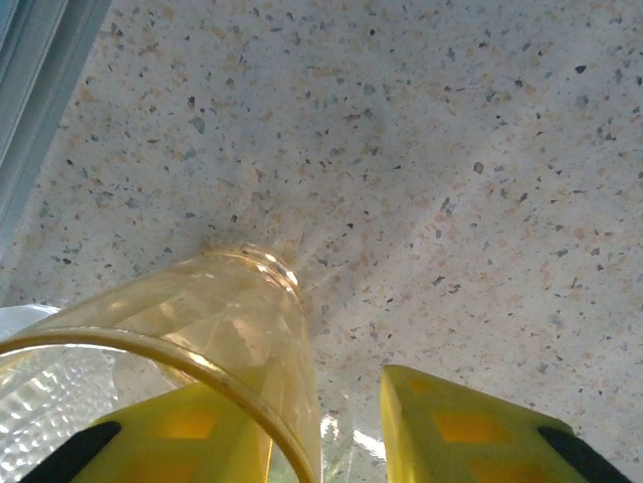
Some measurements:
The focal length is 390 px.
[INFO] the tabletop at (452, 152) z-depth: 12.3 cm
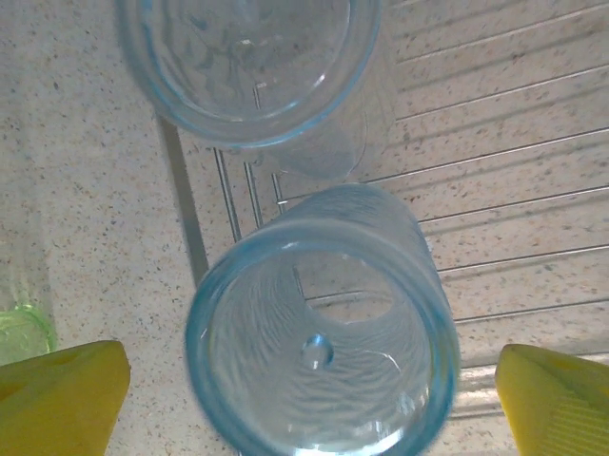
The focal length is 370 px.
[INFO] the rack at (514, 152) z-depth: 22.0 cm
